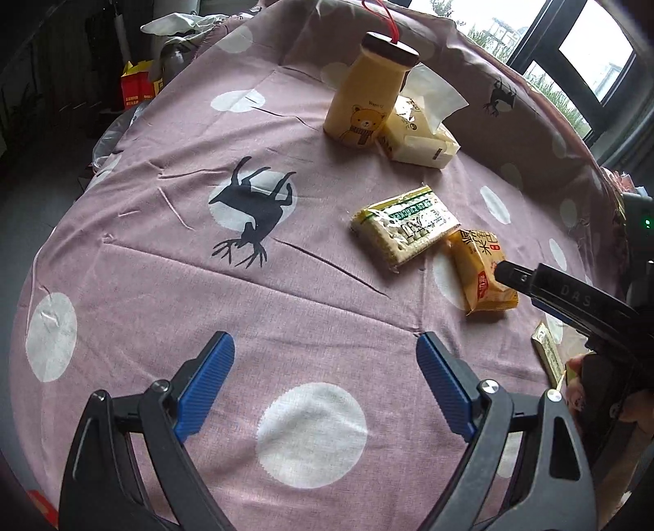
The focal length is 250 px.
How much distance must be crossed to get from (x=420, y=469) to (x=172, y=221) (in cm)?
25.3

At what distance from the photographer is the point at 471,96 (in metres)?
0.335

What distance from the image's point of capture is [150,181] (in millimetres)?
162

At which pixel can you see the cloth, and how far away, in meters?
(164, 286), 0.136 meters

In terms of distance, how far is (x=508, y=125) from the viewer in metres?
0.350

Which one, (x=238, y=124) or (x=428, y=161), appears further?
(x=428, y=161)

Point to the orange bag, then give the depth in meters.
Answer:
(482, 277), 0.191 meters

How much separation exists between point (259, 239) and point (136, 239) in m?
0.094

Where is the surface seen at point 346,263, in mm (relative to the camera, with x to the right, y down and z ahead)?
(14, -3, 188)

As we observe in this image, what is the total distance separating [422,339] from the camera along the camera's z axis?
0.107 m

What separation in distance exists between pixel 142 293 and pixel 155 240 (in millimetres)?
40

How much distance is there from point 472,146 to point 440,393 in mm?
485

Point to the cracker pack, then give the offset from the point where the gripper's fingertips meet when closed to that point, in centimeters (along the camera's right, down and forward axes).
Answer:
(405,226), offset (6.5, -6.8, 7.1)

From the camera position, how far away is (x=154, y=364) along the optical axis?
113 mm

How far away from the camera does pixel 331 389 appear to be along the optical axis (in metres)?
0.140

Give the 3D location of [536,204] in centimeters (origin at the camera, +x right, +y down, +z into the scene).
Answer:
(45.1, -13.5, 38.9)

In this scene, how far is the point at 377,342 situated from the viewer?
166 millimetres

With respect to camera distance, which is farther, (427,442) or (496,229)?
(496,229)

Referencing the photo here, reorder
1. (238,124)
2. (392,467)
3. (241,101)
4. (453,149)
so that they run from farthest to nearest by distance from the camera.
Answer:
1. (453,149)
2. (241,101)
3. (238,124)
4. (392,467)

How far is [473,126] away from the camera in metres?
0.372
